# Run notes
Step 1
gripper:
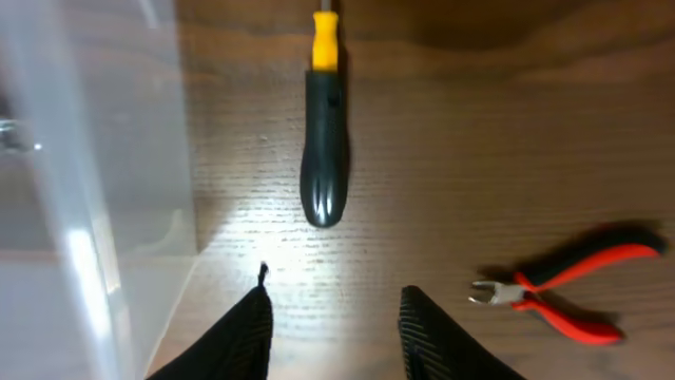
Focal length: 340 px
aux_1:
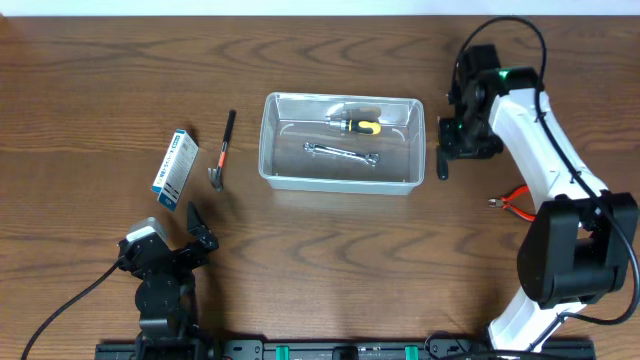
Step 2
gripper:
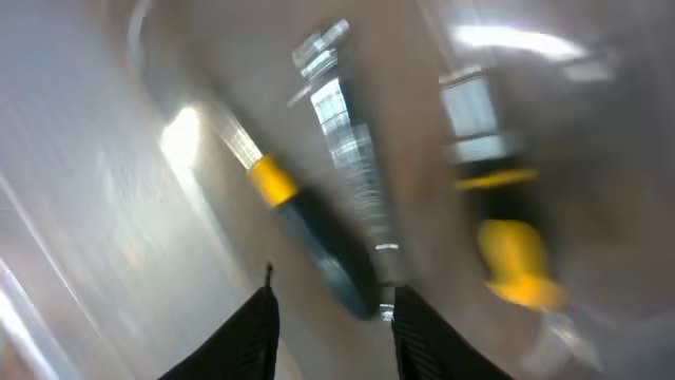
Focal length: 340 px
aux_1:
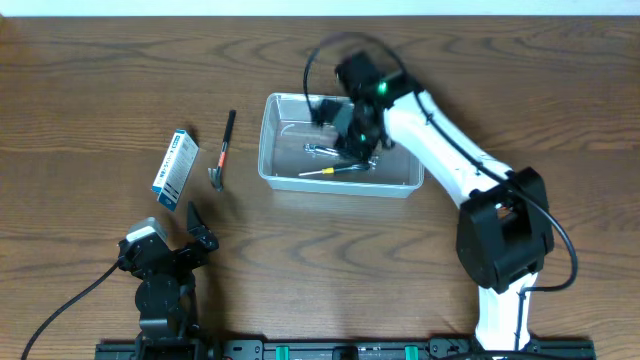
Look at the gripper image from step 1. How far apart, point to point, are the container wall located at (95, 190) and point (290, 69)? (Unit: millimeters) About 125 millimetres.
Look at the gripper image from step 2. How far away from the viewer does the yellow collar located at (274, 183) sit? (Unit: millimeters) Estimated at 182 millimetres.
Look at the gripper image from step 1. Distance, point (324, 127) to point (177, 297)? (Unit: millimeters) About 145 millimetres apart.
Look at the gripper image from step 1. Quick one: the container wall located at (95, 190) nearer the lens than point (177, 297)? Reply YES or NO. YES
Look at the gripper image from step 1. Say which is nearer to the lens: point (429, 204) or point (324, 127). Point (324, 127) is the nearer one.
